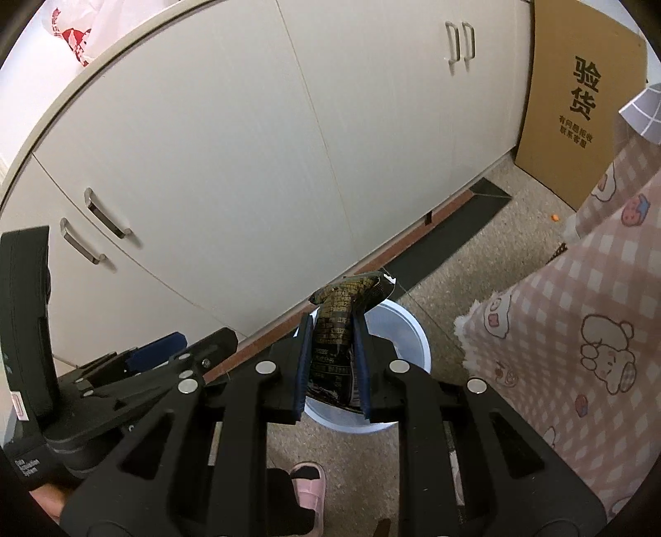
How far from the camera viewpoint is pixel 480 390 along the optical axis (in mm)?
61

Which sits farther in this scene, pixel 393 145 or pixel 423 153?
pixel 423 153

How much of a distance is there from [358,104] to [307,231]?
0.265 metres

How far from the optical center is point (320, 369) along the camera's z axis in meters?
0.103

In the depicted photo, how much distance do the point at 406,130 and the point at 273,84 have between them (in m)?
0.297

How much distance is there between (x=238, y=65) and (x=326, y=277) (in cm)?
52.6

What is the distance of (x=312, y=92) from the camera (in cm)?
31.5

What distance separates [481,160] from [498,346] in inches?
28.64

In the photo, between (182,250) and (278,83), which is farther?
(182,250)

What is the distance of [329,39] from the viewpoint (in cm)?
26.3

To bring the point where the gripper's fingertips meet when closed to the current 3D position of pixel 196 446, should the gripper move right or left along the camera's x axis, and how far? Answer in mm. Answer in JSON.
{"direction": "left", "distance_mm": 38}

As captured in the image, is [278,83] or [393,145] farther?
[393,145]

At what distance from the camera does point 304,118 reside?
1.113 feet

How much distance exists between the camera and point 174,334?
0.169 m

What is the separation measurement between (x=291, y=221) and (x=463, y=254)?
537 millimetres

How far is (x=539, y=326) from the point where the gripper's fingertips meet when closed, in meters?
0.175

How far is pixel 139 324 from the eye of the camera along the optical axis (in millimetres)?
400

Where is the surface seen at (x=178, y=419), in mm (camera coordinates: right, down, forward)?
(-41, 44, 49)

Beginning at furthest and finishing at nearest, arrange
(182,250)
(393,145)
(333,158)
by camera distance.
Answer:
1. (393,145)
2. (333,158)
3. (182,250)

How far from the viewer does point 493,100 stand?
533 mm

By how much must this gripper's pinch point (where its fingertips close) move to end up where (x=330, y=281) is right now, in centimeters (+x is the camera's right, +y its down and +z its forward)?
(-0.4, 3.6, 55.6)

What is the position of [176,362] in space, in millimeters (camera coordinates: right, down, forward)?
(-75, 52, 98)

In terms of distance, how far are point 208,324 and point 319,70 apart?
547mm

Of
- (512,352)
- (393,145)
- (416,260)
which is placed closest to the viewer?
(512,352)

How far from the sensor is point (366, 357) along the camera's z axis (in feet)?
0.276

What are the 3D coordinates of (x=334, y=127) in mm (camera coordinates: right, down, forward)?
(5, -207, 379)

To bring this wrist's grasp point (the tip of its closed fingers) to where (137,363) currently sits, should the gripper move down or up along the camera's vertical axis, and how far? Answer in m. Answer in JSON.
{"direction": "down", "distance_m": 0.041}
